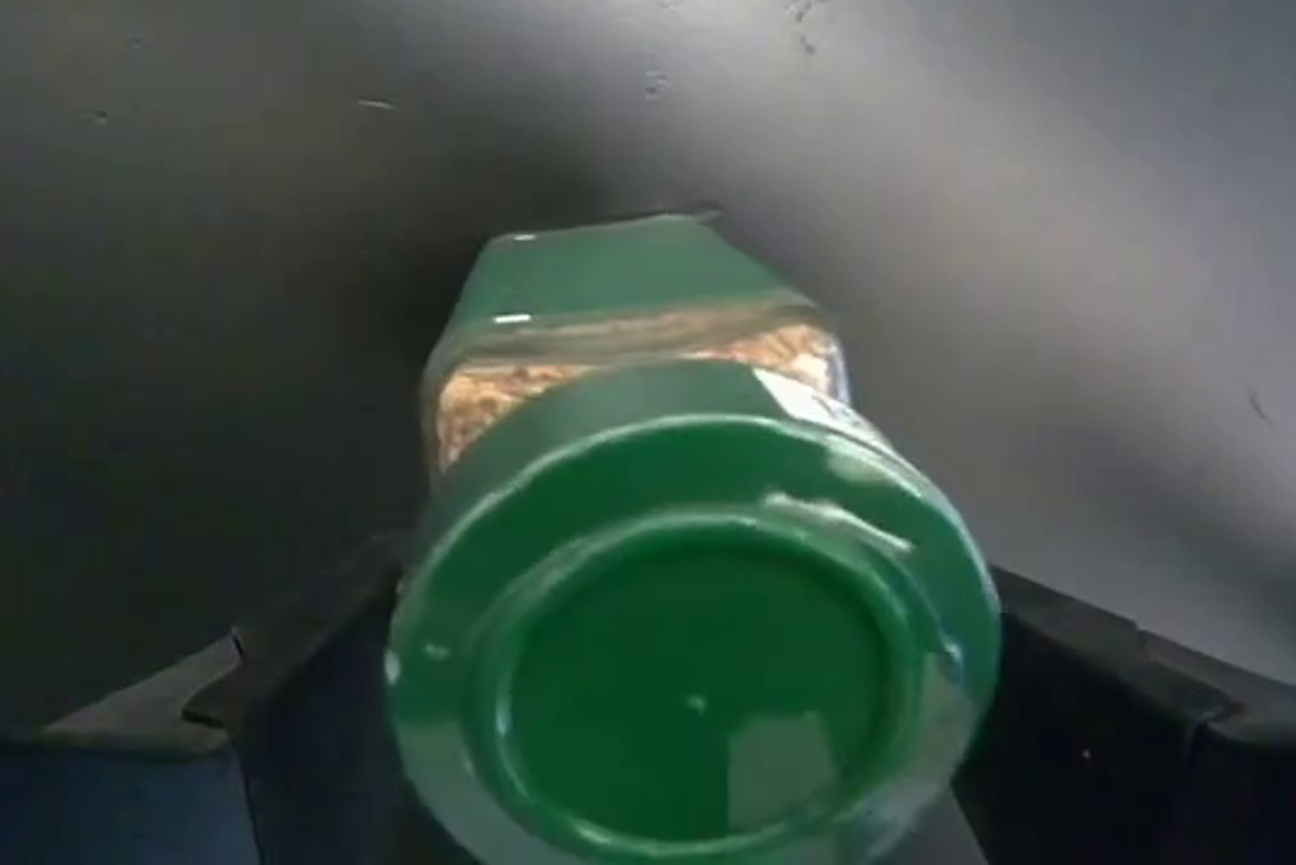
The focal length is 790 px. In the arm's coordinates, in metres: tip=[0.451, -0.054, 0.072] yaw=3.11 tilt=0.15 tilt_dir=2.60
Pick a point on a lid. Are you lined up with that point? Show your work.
Lid: at (694, 636)
Where the gripper would land: (650, 574)
Offset right in the image ~ -0.006 m, ignoring height (the point only appears right of the landing spot because of the viewpoint)
Offset up in the image ~ 0.022 m, ignoring height (the point only appears below the landing spot because of the viewpoint)
Image right, in the arm's axes = (cos(yaw), sin(yaw)) = (cos(3.11), sin(3.11)) = (-1.000, 0.032)
Image up, in the arm's axes = (-sin(yaw), cos(yaw)) = (-0.032, -1.000)
Move = offset right * image right + offset up * image up = -0.006 * (-1.000, 0.032) + 0.022 * (-0.032, -1.000) = (0.005, -0.022) m
Goal = tip + move = (0.451, -0.054) + (0.005, -0.022) = (0.456, -0.076) m
Distance to move = sqrt(0.005**2 + (-0.022)**2) = 0.023 m
Lined up (within 0.02 m)? 0.023 >= 0.02, so no
